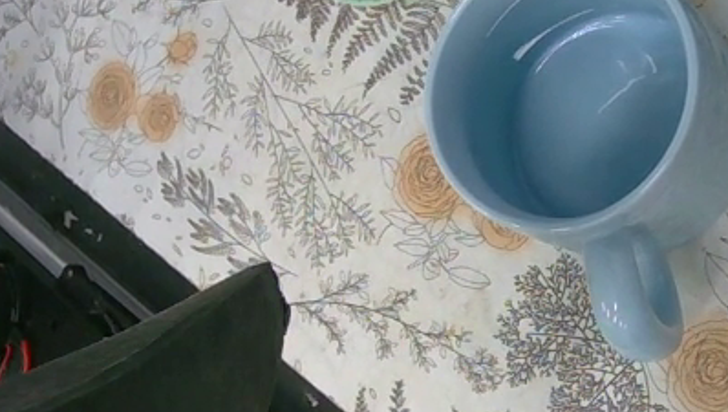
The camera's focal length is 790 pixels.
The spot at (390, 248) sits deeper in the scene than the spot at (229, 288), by 22.9 cm.
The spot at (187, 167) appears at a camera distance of 43.9 cm.
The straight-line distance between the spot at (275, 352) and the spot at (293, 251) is 24.1 cm.
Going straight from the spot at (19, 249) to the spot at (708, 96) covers 41.5 cm.
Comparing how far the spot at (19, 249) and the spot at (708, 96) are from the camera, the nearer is the spot at (708, 96).
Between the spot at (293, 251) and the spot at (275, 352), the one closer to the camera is the spot at (275, 352).
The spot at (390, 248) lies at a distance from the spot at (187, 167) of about 13.3 cm.
